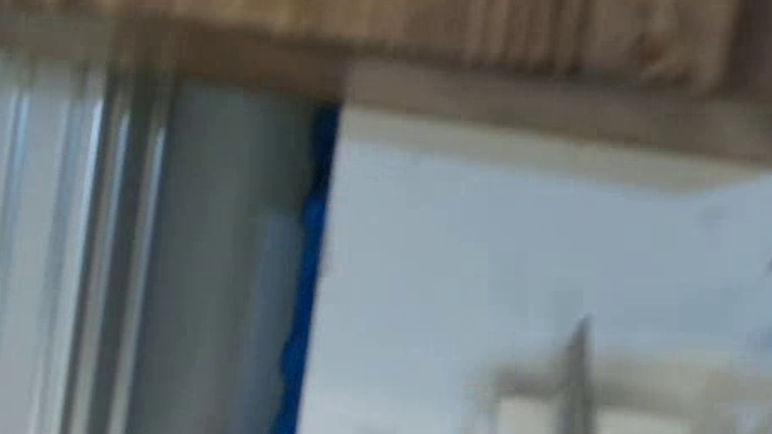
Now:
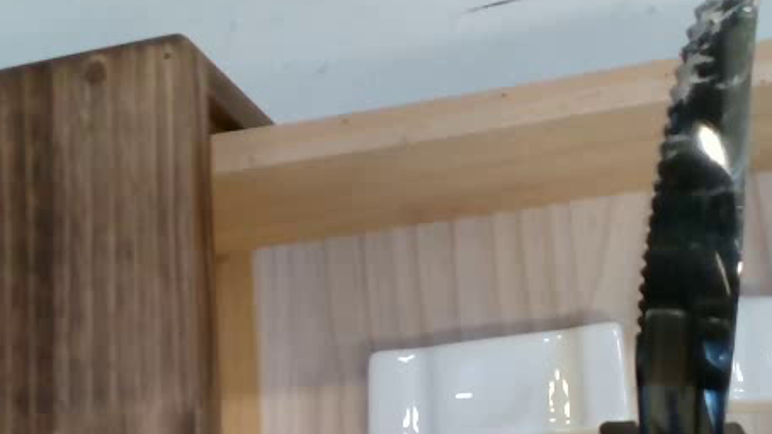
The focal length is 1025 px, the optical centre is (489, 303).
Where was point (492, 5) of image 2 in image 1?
out of view
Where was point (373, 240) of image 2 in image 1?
out of view
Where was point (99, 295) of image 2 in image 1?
out of view
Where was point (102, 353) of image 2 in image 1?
out of view
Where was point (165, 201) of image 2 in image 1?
out of view
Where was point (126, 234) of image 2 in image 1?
out of view
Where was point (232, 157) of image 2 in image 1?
out of view
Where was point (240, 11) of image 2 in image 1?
out of view
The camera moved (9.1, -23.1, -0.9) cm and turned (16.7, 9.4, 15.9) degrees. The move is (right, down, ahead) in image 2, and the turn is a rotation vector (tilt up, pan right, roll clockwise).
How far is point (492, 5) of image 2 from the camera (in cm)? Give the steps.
Same point in image 1: out of view, so can't triangulate
Depth ≈ 49.3 cm
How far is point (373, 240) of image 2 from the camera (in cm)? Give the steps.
Same point in image 1: out of view, so can't triangulate
Depth ≈ 44.6 cm
